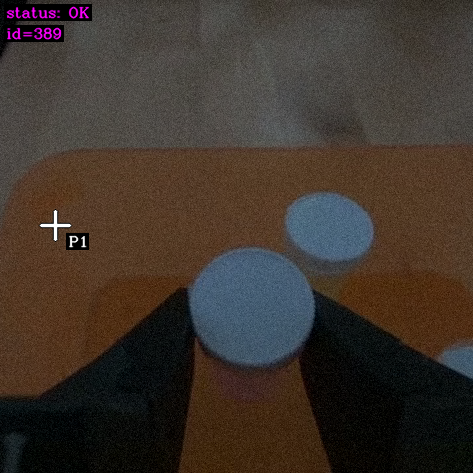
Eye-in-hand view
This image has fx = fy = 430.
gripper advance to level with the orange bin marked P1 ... 2 inches.
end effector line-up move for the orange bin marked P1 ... Left 3 inches and up 0 inches.
